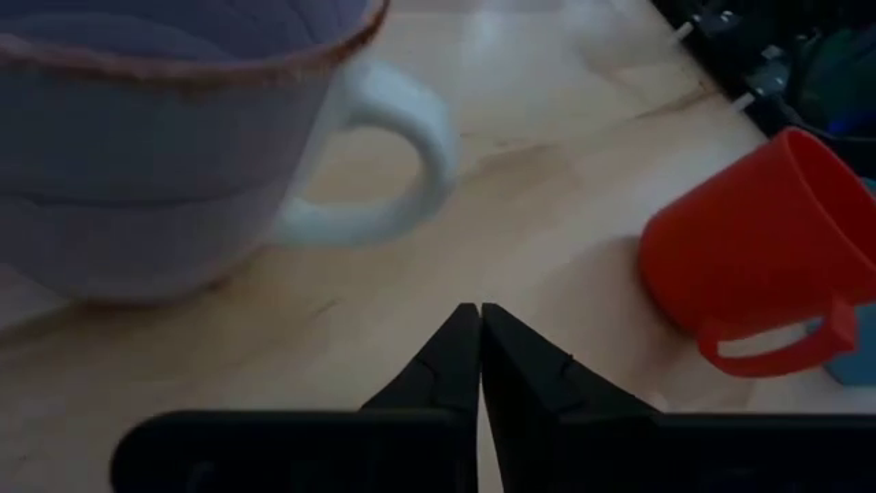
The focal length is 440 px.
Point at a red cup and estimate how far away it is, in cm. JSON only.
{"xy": [758, 251], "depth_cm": 19.4}
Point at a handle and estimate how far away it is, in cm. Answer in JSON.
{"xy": [831, 340], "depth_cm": 16.4}
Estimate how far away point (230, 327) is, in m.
0.14
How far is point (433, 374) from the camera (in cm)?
6.9
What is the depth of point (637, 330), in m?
0.23
